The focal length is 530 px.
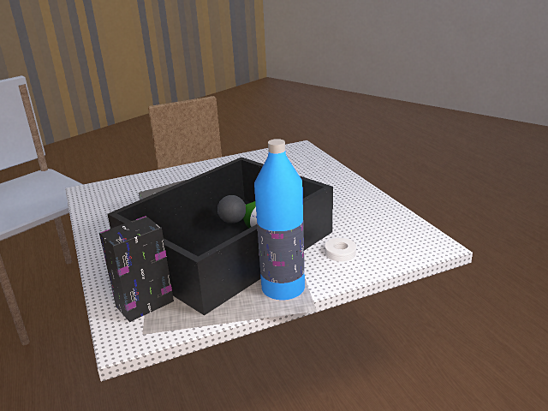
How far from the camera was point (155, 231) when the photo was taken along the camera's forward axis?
3.154ft

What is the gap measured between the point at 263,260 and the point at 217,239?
261mm

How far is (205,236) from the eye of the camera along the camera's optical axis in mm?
1259

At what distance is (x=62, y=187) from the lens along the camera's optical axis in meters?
2.043

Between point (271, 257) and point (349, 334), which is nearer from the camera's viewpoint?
point (271, 257)

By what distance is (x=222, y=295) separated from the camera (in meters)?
1.023

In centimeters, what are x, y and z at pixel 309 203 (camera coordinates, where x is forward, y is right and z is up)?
(115.2, 7.7, 0.5)

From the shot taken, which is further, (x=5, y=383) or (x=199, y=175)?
(x=5, y=383)

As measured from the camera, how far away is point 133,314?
992 mm

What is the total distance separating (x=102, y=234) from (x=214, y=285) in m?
0.226

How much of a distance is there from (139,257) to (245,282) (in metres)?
0.222

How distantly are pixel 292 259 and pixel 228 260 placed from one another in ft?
0.403

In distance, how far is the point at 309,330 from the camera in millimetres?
1934

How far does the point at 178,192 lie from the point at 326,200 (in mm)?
348

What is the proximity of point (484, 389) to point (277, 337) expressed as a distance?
699mm

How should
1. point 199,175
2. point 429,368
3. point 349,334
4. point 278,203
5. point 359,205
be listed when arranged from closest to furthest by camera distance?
point 278,203 < point 199,175 < point 359,205 < point 429,368 < point 349,334

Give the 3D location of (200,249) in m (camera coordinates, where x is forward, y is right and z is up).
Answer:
(1.208, -0.167, -0.101)

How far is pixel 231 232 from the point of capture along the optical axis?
1.271 meters

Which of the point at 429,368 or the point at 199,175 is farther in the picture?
the point at 429,368

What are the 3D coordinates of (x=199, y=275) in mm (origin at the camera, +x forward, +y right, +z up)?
(959, -136, -127)

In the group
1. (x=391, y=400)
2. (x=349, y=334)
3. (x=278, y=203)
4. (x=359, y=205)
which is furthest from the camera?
(x=349, y=334)

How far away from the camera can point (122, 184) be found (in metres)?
1.559

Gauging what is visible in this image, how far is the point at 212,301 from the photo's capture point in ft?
3.307
